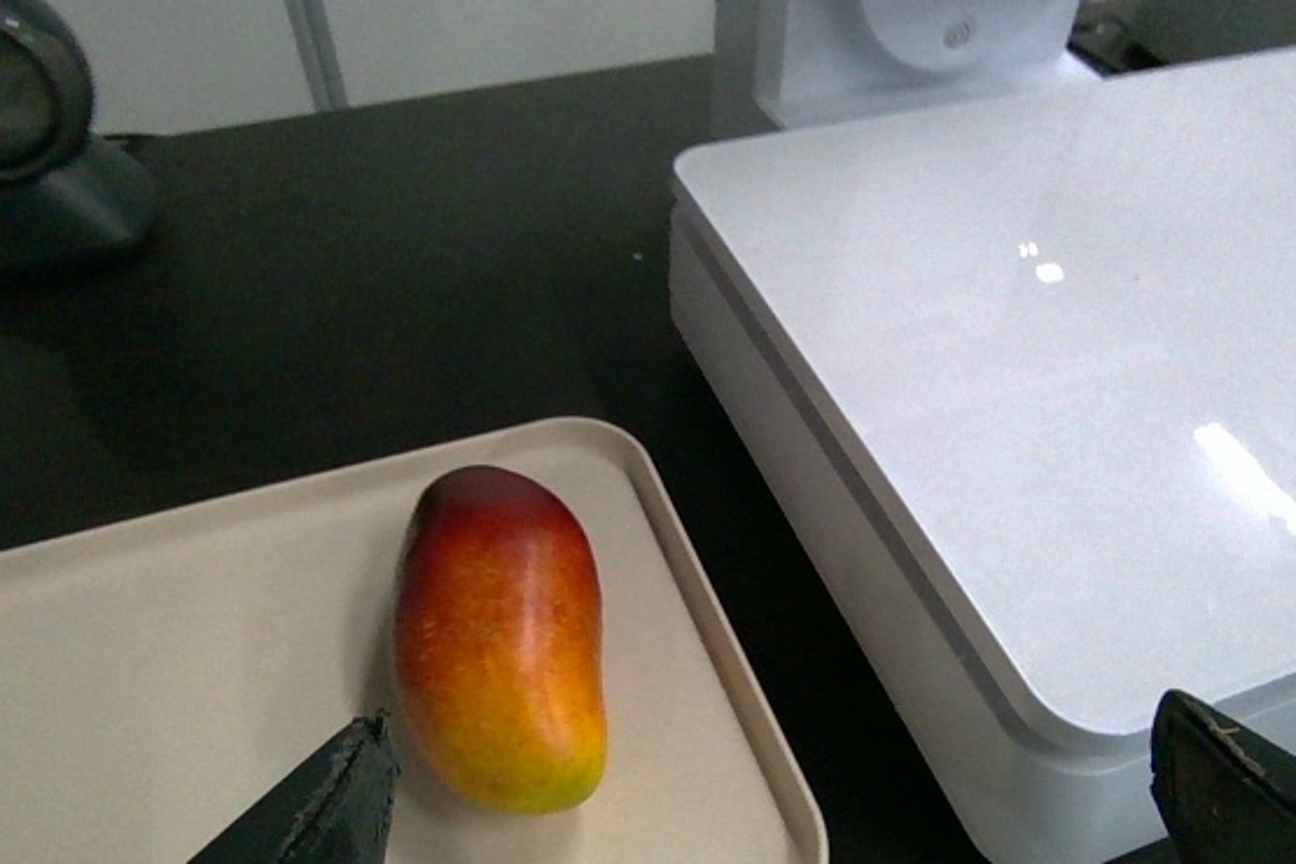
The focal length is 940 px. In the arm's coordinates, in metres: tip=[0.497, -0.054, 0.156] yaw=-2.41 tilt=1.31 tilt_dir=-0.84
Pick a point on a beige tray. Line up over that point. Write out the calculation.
Beige tray: pixel (124, 683)
Going straight down, the gripper lands: below the picture
Gap right in the picture ≈ -0.197 m
Gap up in the picture ≈ 0.127 m
Picture right, in the arm's axes = (cos(yaw), sin(yaw)) = (cos(-2.41), sin(-2.41)) = (-0.744, -0.668)
Picture up, in the arm's axes = (-sin(yaw), cos(yaw)) = (0.668, -0.744)
Move = gap right × picture right + gap up × picture up = -0.197 × (-0.744, -0.668) + 0.127 × (0.668, -0.744) = (0.231, 0.037) m
Goal = tip + move = (0.497, -0.054) + (0.231, 0.037) = (0.728, -0.017) m
Length of the move = √(0.231² + 0.037²) = 0.234 m
Lined up already (within 0.02 m)? 0.234 ≥ 0.02, so no
